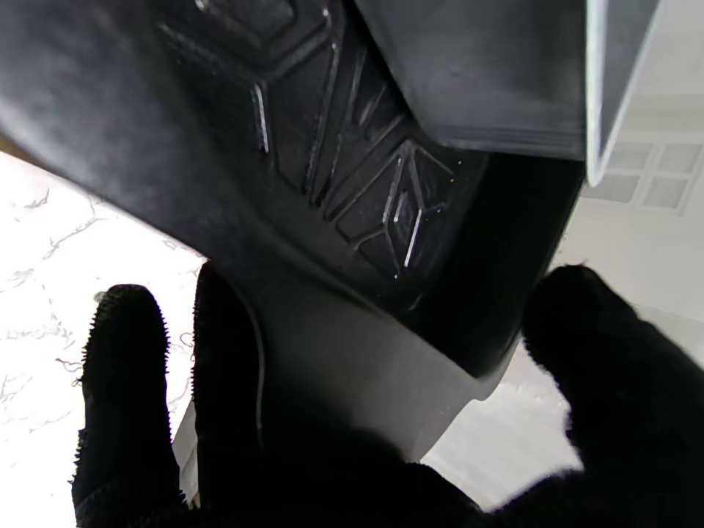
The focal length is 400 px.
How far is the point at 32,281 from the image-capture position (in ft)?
0.881

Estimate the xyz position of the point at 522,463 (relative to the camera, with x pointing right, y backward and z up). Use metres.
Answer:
(0.211, -0.496, -0.247)

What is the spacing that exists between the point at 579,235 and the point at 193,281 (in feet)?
1.591

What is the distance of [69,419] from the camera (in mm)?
333

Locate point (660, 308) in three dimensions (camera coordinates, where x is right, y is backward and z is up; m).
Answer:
(0.346, -0.455, -0.050)

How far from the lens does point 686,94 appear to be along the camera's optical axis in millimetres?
500

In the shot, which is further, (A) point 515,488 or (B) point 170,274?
(A) point 515,488

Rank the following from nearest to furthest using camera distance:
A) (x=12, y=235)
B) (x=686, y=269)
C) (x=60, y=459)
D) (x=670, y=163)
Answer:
1. (x=12, y=235)
2. (x=60, y=459)
3. (x=686, y=269)
4. (x=670, y=163)

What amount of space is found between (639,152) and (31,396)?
695mm

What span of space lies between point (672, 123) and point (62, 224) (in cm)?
65.5

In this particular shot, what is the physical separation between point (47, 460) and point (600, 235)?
64.2 centimetres

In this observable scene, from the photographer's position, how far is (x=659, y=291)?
0.461m

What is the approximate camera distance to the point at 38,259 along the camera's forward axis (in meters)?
0.267

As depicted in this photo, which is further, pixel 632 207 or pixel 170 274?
pixel 632 207

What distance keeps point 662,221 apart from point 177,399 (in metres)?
0.596

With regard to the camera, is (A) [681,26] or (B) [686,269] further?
(A) [681,26]

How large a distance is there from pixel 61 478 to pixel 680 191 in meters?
0.716

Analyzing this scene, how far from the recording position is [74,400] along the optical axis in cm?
33.1

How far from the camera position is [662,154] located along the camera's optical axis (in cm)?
50.1

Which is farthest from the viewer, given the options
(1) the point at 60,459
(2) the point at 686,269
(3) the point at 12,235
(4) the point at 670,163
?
(4) the point at 670,163

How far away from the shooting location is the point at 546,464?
0.480m

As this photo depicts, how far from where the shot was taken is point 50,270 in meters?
0.276

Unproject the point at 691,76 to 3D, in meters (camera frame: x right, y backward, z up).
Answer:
(0.418, -0.502, 0.231)
